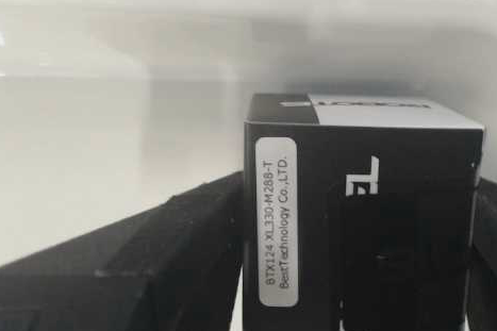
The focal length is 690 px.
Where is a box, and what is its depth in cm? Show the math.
Location: (361, 183)
Edge pixels: (246, 241), (469, 243)
Apparent size = √((469 - 246)² + (243 - 241)²) = 223 px
True size ≈ 4.3 cm
Depth = focal length · true size / apparent size = 690 · 4.3 / 223 = 13.3 cm
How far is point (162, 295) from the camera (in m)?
0.10
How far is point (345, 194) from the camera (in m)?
0.13
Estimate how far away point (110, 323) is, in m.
0.08
